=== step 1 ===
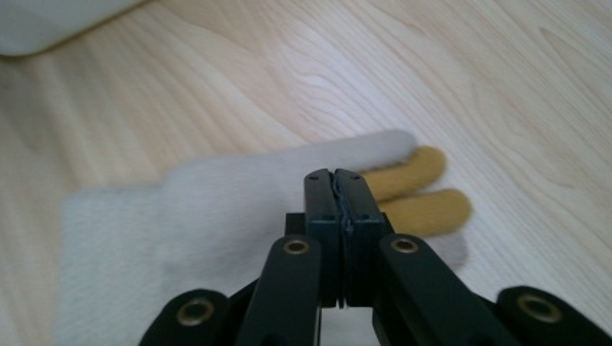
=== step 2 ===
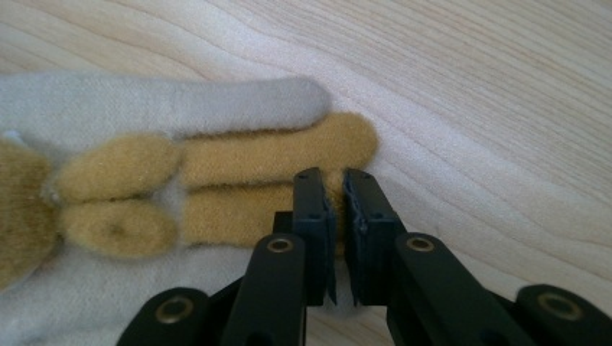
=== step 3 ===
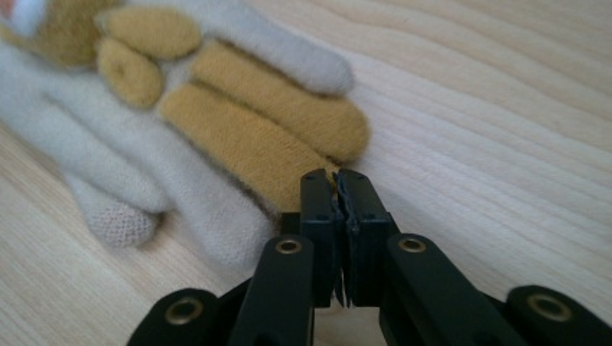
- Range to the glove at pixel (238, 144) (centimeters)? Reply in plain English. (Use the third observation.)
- The glove at pixel (238, 144) is at a depth of 10.5 cm.
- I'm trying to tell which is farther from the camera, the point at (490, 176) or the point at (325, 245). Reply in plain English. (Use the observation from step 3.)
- Comparing how far the point at (490, 176) and the point at (325, 245) are from the camera, the farther is the point at (490, 176).
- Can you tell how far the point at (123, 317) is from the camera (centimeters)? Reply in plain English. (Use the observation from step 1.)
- The point at (123, 317) has a depth from the camera of 15.1 cm.
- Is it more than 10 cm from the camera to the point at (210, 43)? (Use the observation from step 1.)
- Yep.
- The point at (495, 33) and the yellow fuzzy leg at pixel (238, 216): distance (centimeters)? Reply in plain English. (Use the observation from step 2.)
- The Euclidean distance from the point at (495, 33) to the yellow fuzzy leg at pixel (238, 216) measures 12.0 cm.
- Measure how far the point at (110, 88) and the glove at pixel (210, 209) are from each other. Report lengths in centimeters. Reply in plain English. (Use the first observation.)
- The direct distance between the point at (110, 88) and the glove at pixel (210, 209) works out to 10.2 cm.
